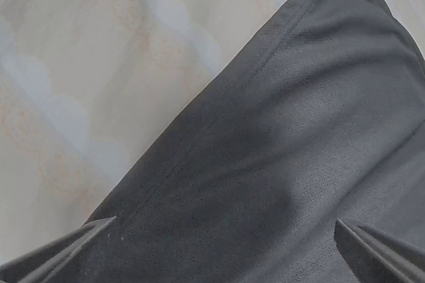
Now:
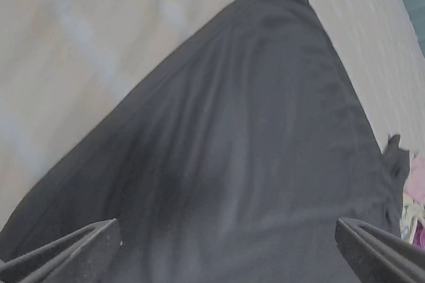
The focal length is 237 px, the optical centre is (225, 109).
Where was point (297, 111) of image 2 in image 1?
[370, 124]
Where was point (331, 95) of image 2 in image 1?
[407, 90]
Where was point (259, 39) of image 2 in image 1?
[310, 30]
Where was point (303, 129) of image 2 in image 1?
[378, 148]
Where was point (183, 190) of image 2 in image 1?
[220, 281]
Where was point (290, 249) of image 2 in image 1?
out of view
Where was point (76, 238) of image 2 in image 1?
on the gripper
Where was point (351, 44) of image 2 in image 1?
[417, 15]
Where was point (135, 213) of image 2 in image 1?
out of view
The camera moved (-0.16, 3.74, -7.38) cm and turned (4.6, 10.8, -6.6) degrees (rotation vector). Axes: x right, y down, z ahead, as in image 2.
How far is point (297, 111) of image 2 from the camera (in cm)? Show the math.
Match in image 1: (370, 124)
Lens distortion: too large to triangulate
Estimated depth: about 26.9 cm
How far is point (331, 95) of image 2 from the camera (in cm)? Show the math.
Match in image 1: (407, 90)
Lens distortion: too large to triangulate
Estimated depth: about 31.8 cm
